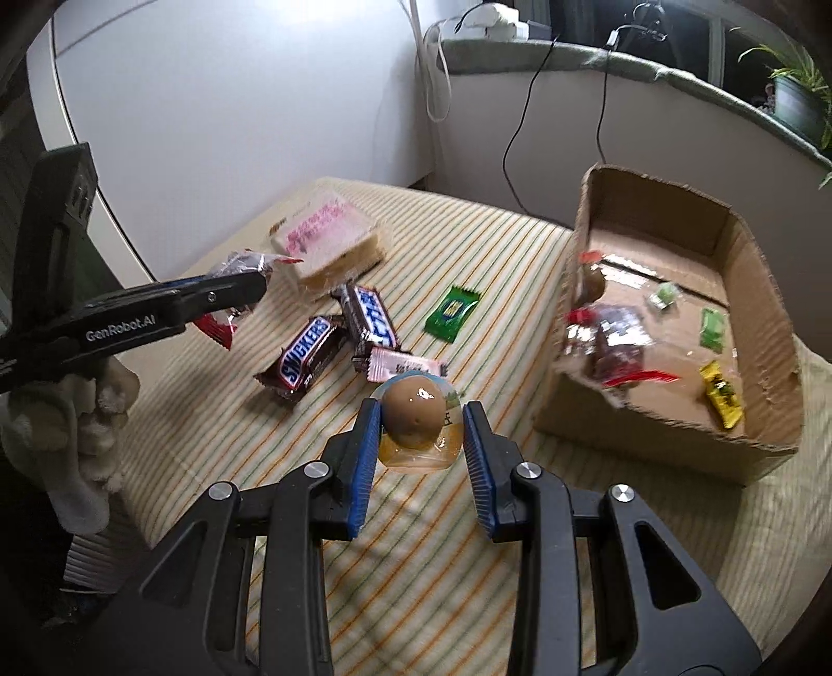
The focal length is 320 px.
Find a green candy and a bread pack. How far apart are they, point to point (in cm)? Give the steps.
Green candy: at (451, 311), depth ≈ 22.7 cm
Bread pack: at (327, 239), depth ≈ 26.2 cm
Difference in the image plane ≈ 12.0 cm
Depth difference = 26.2 - 22.7 = 3.5 cm
Straight-line distance = sqrt(difference in the image plane^2 + depth difference^2) = sqrt(12.0^2 + 3.5^2) = 12.5 cm
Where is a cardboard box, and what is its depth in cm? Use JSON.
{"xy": [671, 442], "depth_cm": 10.4}
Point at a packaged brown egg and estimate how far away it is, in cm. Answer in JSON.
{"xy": [414, 413], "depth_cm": 11.4}
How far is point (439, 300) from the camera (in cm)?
24.2
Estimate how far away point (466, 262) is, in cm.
26.7
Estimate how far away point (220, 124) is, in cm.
30.4
